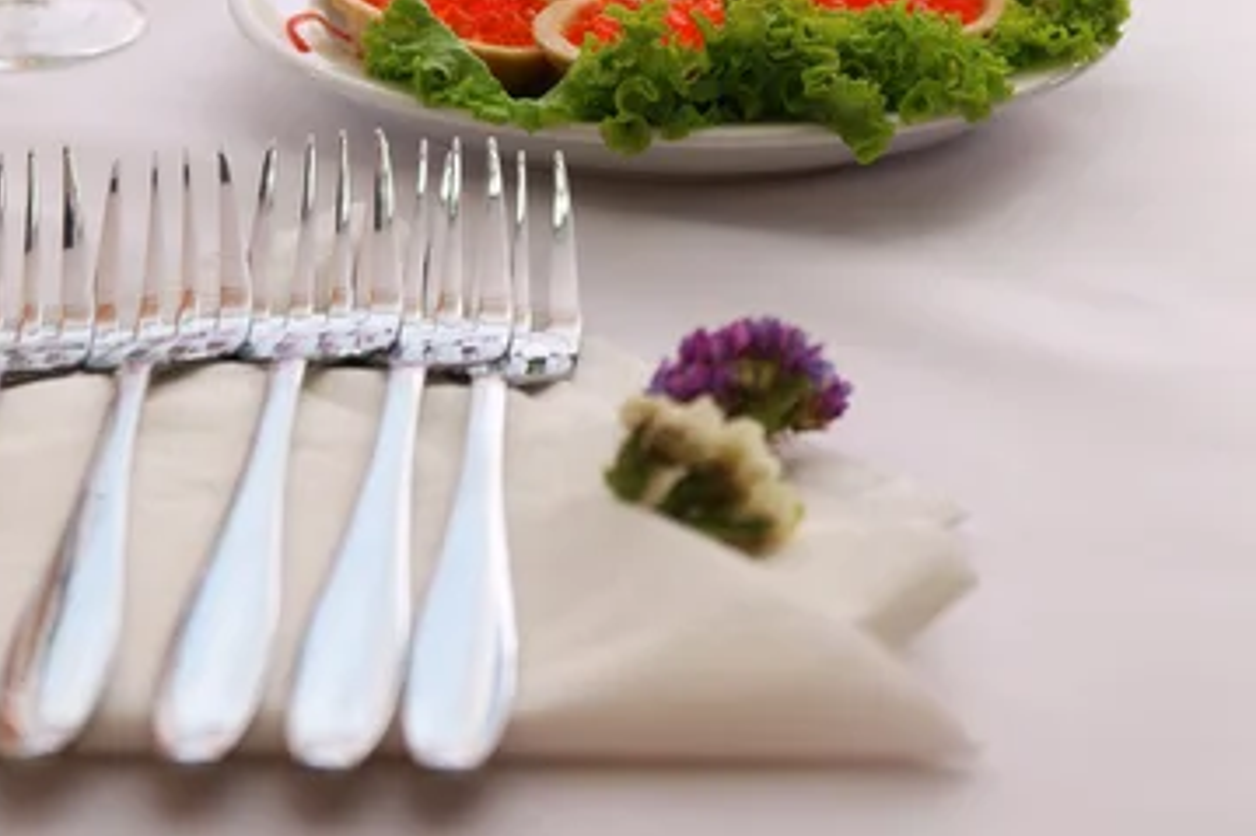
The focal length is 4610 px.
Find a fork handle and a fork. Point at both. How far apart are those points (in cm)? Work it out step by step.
Fork handle: pixel (236, 596), depth ≈ 89.9 cm
Fork: pixel (477, 526), depth ≈ 91.9 cm
Difference across the image ≈ 4.8 cm
Depth difference = 91.9 − 89.9 = 2.0 cm
Straight-line distance = √(difference across the image² + depth difference²) = √(4.8² + 2.0²) = 5.2 cm
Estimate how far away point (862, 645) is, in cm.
89.2
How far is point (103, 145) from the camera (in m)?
1.141
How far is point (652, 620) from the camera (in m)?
0.898
